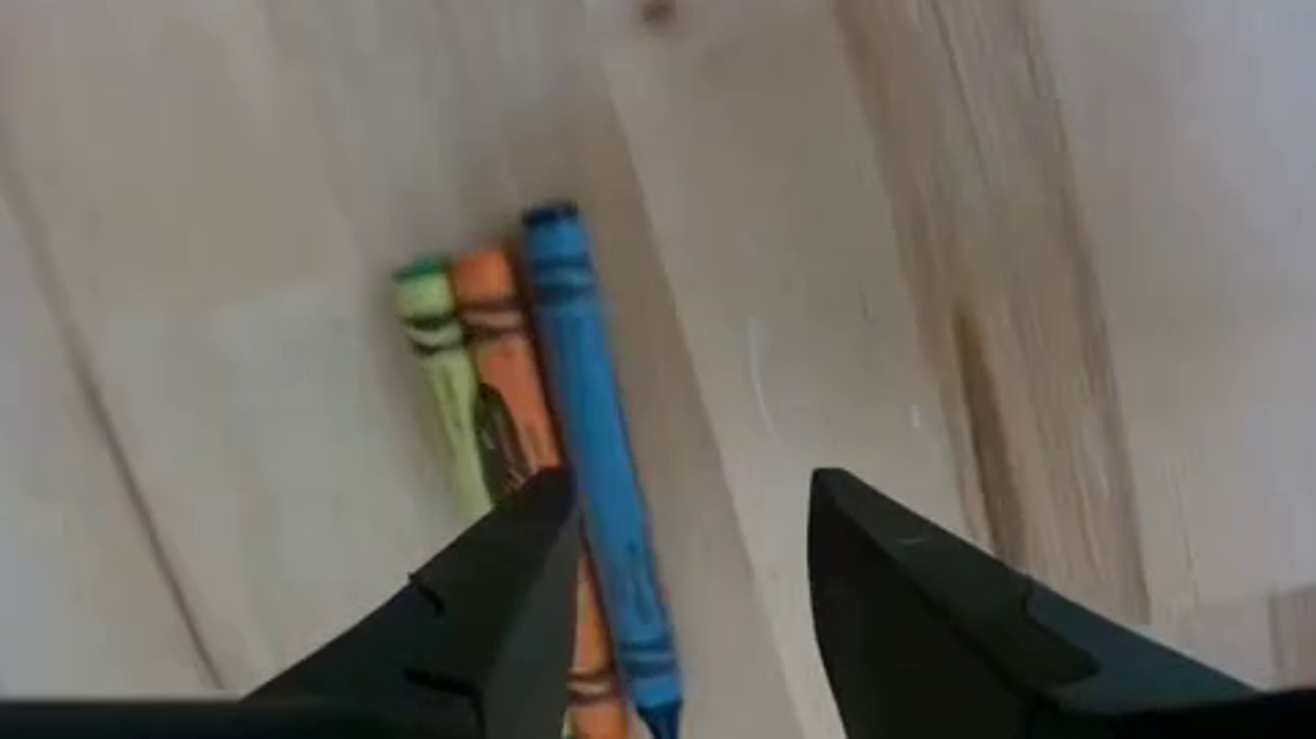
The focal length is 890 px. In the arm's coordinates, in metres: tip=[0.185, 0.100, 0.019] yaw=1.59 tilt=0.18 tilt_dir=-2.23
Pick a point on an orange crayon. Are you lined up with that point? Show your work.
Orange crayon: pixel (518, 439)
Spot straight below the gripper: (718, 445)
Offset right in the picture ≈ -0.029 m
Offset up in the picture ≈ 0.003 m
Picture right, in the arm's axes = (cos(yaw), sin(yaw)) = (cos(1.59), sin(1.59)) = (-0.019, 1.000)
Picture up, in the arm's axes = (-sin(yaw), cos(yaw)) = (-1.000, -0.019)
Move = offset right × picture right + offset up × picture up = -0.029 × (-0.019, 1.000) + 0.003 × (-1.000, -0.019) = (-0.002, -0.029) m
Goal = tip + move = (0.185, 0.100) + (-0.002, -0.029) = (0.183, 0.071) m
Distance to move = √((-0.002)² + (-0.029)²) = 0.029 m
Lined up (within 0.02 m)? 0.029 ≥ 0.02, so no
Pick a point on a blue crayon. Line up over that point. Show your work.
Blue crayon: pixel (556, 239)
Spot straight below the gripper: (718, 445)
Offset right in the picture ≈ -0.023 m
Offset up in the picture ≈ 0.031 m
Picture right, in the arm's axes = (cos(yaw), sin(yaw)) = (cos(1.59), sin(1.59)) = (-0.019, 1.000)
Picture up, in the arm's axes = (-sin(yaw), cos(yaw)) = (-1.000, -0.019)
Move = offset right × picture right + offset up × picture up = -0.023 × (-0.019, 1.000) + 0.031 × (-1.000, -0.019) = (-0.031, -0.024) m
Goal = tip + move = (0.185, 0.100) + (-0.031, -0.024) = (0.154, 0.076) m
Distance to move = √((-0.031)² + (-0.024)²) = 0.039 m
Already lined up (within 0.02 m)? 0.039 ≥ 0.02, so no
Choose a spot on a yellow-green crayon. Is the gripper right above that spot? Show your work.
Yellow-green crayon: pixel (422, 280)
Spot straight below the gripper: (718, 445)
Offset right in the picture ≈ -0.042 m
Offset up in the picture ≈ 0.026 m
Picture right, in the arm's axes = (cos(yaw), sin(yaw)) = (cos(1.59), sin(1.59)) = (-0.019, 1.000)
Picture up, in the arm's axes = (-sin(yaw), cos(yaw)) = (-1.000, -0.019)
Move = offset right × picture right + offset up × picture up = -0.042 × (-0.019, 1.000) + 0.026 × (-1.000, -0.019) = (-0.025, -0.042) m
Goal = tip + move = (0.185, 0.100) + (-0.025, -0.042) = (0.160, 0.058) m
Distance to move = √((-0.025)² + (-0.042)²) = 0.049 m
Lined up (within 0.02 m)? 0.049 ≥ 0.02, so no
